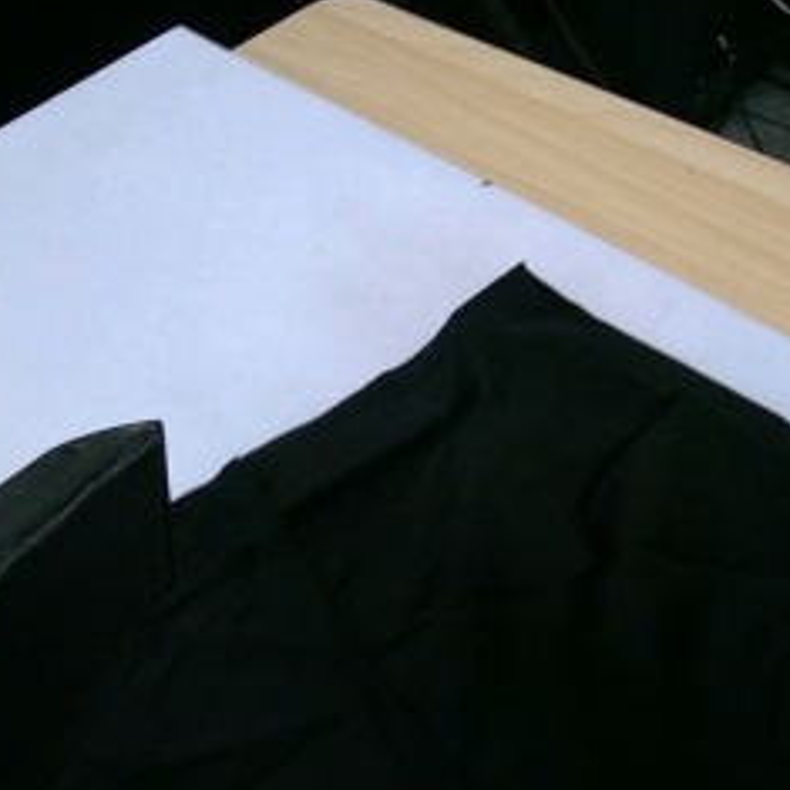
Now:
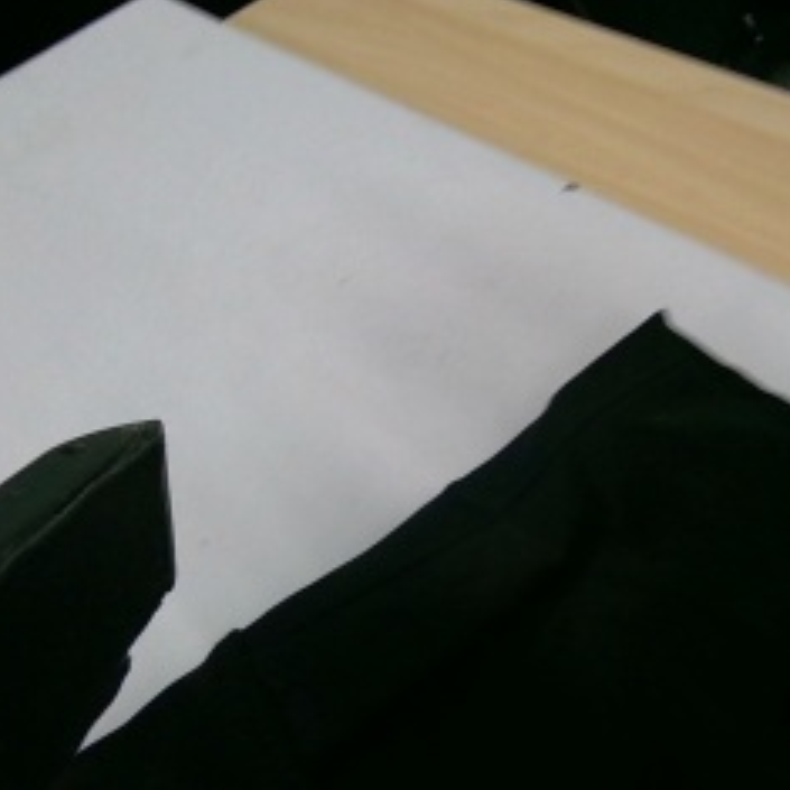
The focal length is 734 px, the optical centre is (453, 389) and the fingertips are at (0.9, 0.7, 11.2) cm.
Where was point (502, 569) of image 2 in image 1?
[409, 420]
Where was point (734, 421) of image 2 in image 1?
[564, 332]
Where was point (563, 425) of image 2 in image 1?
[452, 333]
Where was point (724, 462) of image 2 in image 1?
[555, 358]
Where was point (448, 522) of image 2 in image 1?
[377, 396]
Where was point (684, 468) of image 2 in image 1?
[528, 361]
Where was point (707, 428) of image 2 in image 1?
[546, 337]
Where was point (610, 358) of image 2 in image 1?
[487, 292]
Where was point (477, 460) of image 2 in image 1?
[401, 361]
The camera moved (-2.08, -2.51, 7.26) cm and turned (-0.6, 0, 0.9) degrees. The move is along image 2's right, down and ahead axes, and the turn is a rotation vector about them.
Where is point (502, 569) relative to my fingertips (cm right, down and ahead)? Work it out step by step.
Same point in image 1: (409, 420)
Lens distortion: small
With the camera's turn undone = (409, 420) rotated by (0.6, 0, -0.9) degrees = (409, 413)
Disparity in y = 413 - 569 = -156 px
Pixels from centre = 413 - 389 = 24 px
Depth = (focal length · move down - pixels from centre · move ahead) / disparity = (734 · (-2.51) - 24 · 7.26) / (-156) = (-1842.34 - 174.24) / (-156) = -2016.58 / (-156) = 12.9 cm
Right of the camera = (x - centre x) · depth / focal length = (502 - 453) · 12.9 / 734 = 0.9 cm
Down from the camera = (y - centre y) · depth / focal length = (569 - 389) · 12.9 / 734 = 3.2 cm
From the fingertips = (right, down, depth) - fingertips = (0.9, 3.2, 12.9) - (0.9, 0.7, 11.2) = (0.0, 2.5, 1.7) cm
Would closing now pinch that exact spot? no
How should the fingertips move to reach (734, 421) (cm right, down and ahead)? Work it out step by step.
Same point in image 1: (564, 332)
Lens distortion: small
With the camera's turn undone = (564, 332) rotated by (0.6, 0, -0.9) degrees = (563, 323)
Disparity in x = 563 - 734 = -171 px
Pixels from centre = 563 - 453 = 110 px
Depth = (focal length · move right - pixels from centre · move ahead) / disparity = (734 · (-2.08) - 110 · 7.26) / (-171) = (-1526.72 - 798.6) / (-171) = -2325.32 / (-171) = 13.6 cm
Right of the camera = (x - centre x) · depth / focal length = (734 - 453) · 13.6 / 734 = 5.2 cm
Down from the camera = (y - centre y) · depth / focal length = (421 - 389) · 13.6 / 734 = 0.6 cm
From the fingertips = (right, down, depth) - fingertips = (5.2, 0.6, 13.6) - (0.9, 0.7, 11.2) = (4.3, -0.1, 2.4) cm
Would closing now pinch that exact spot? no
